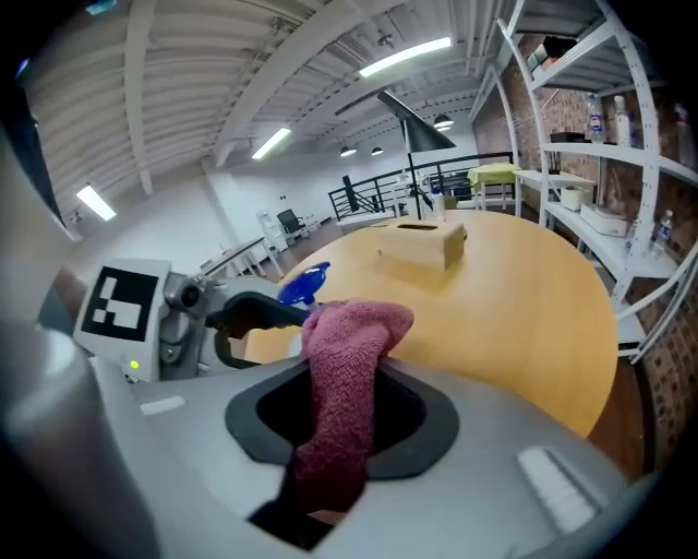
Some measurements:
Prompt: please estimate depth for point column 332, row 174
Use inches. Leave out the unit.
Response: 212.6

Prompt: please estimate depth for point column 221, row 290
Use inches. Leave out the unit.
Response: 5.2

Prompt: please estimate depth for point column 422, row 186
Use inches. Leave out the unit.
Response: 90.6

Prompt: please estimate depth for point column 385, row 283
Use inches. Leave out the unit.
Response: 15.9

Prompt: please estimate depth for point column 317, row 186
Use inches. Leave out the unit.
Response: 200.8

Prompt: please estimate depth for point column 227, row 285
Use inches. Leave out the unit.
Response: 5.4

